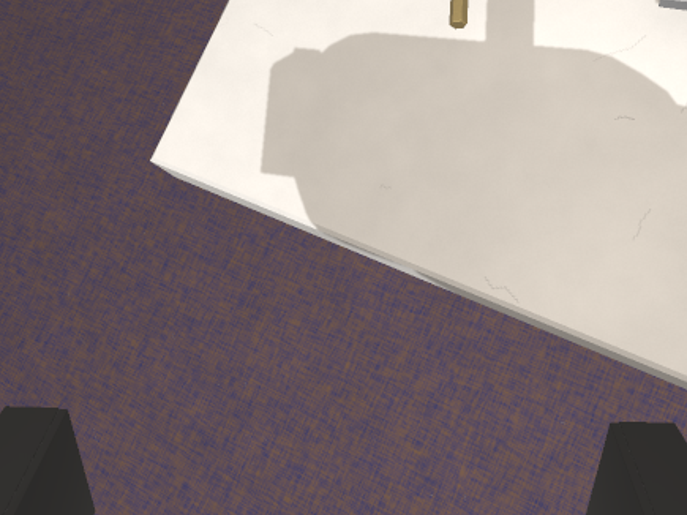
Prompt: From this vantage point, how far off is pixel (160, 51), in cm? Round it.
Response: Maybe 113cm.

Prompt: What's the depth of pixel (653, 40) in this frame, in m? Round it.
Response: Maybe 0.30m.

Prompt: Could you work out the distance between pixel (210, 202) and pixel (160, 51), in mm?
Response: That's roughly 272mm.

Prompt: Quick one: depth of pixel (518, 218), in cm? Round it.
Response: That's 30cm.

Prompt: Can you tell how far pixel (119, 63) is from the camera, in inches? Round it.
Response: Roughly 45in.

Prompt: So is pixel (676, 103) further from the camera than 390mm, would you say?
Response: Nope

